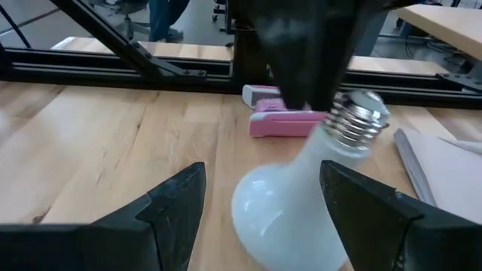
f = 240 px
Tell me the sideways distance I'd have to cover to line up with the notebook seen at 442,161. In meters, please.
0.214 m right
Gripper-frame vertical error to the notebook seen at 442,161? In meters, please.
0.065 m down
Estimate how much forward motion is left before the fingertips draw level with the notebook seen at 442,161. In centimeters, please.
14.7 cm
